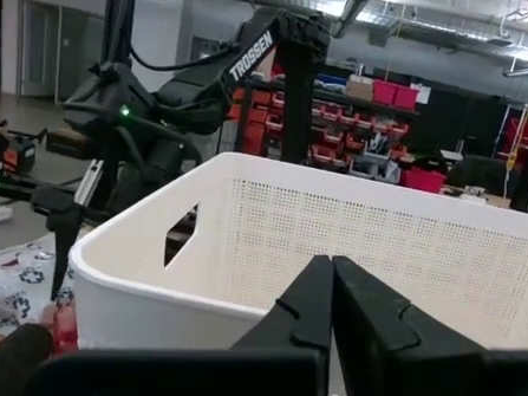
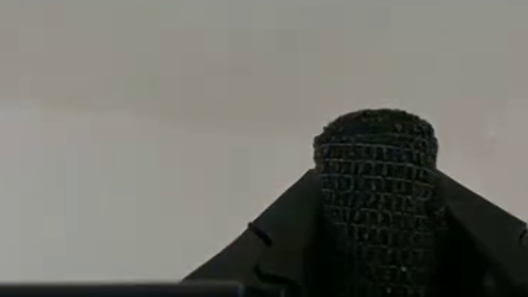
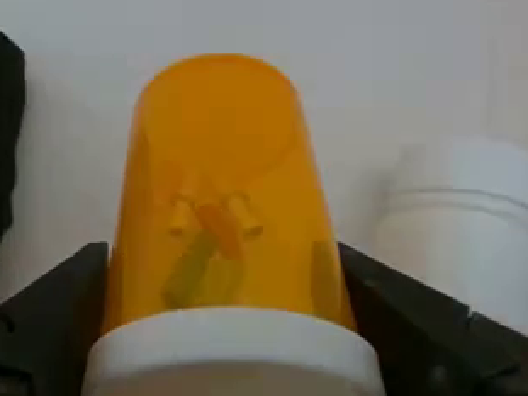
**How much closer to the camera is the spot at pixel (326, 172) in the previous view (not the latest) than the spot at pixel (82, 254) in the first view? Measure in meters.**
0.044 metres

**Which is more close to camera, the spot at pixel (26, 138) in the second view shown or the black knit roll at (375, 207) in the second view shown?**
The black knit roll at (375, 207) in the second view shown

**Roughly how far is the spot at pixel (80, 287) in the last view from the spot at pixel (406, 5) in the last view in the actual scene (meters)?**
Approximately 0.172 metres

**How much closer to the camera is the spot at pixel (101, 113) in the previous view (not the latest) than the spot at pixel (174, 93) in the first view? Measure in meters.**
0.122 metres

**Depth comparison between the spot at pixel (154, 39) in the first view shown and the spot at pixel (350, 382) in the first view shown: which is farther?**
The spot at pixel (154, 39) in the first view shown

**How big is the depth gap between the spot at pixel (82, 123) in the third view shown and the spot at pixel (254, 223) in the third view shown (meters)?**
Approximately 0.090 metres

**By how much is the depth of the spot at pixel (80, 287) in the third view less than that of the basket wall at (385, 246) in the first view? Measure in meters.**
0.308 metres

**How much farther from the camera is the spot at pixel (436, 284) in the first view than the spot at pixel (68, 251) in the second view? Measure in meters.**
0.102 metres

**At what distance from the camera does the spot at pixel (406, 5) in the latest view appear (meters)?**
Approximately 0.209 metres

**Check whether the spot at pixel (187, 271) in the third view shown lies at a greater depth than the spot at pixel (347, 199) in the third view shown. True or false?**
False

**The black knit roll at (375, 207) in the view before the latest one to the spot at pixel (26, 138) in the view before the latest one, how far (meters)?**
Approximately 0.283 metres

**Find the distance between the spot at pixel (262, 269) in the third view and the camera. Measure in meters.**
Approximately 0.076 metres

